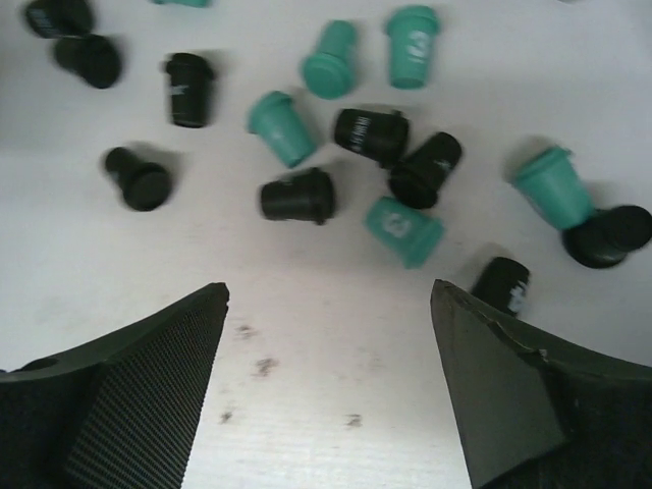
<question>Camera distance of the spot at pixel [237, 155], in mm?</question>
<answer>about 283 mm</answer>
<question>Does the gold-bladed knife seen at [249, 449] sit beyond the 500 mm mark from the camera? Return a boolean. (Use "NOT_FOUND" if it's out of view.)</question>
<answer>NOT_FOUND</answer>
<question>I'd like the distance from the camera to the spot at pixel [416, 355]. Measure in mm.</question>
<answer>about 250 mm</answer>
